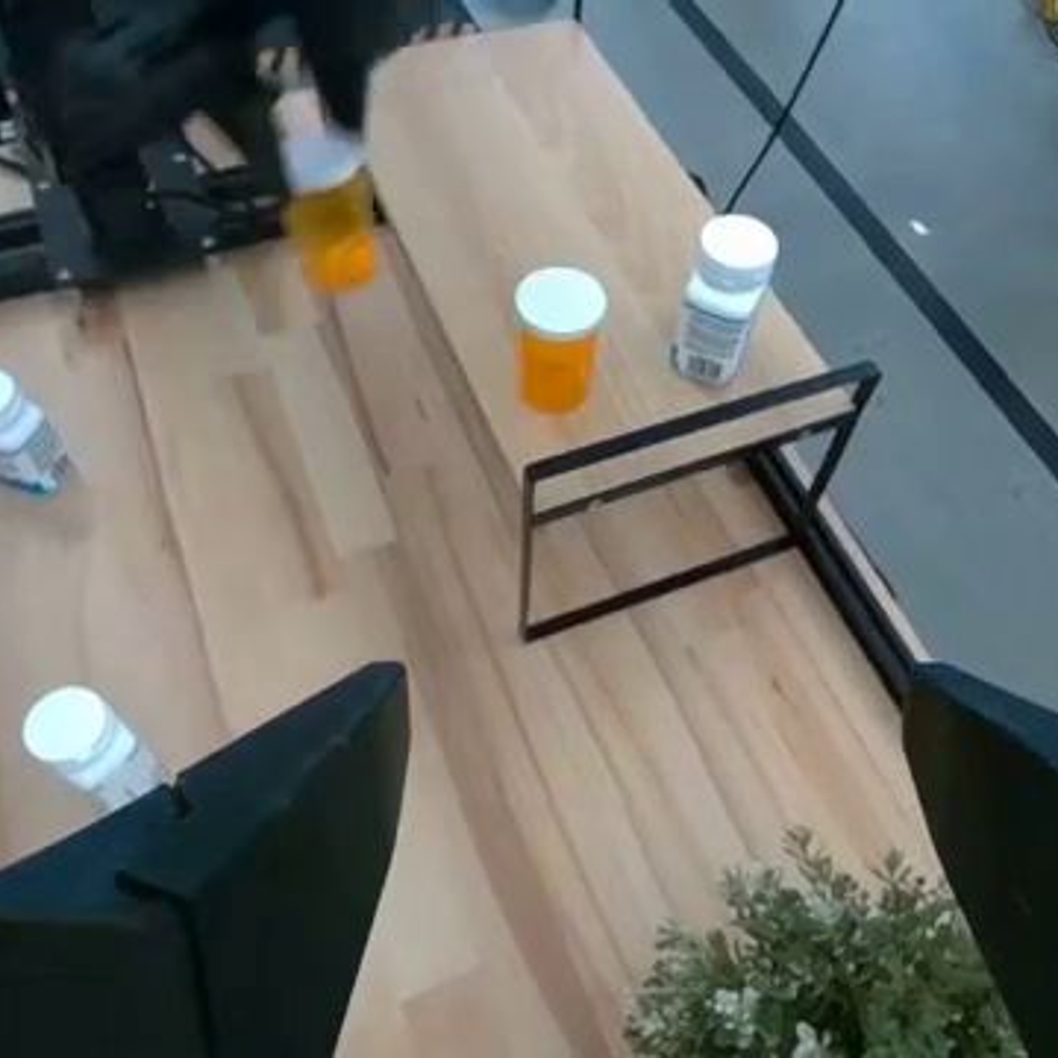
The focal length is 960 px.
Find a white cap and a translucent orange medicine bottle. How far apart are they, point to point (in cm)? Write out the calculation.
White cap: pixel (562, 304), depth ≈ 47.2 cm
Translucent orange medicine bottle: pixel (333, 195), depth ≈ 45.2 cm
Gap in the image plane ≈ 11.8 cm
Depth gap = 47.2 − 45.2 = 2.0 cm
Distance = √(gap in the image plane² + depth gap²) = √(11.8² + 2.0²) = 12.0 cm
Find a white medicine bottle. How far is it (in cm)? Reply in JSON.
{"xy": [77, 736], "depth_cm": 47.1}
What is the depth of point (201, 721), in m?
0.565
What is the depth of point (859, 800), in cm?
57.1
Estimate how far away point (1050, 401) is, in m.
1.897
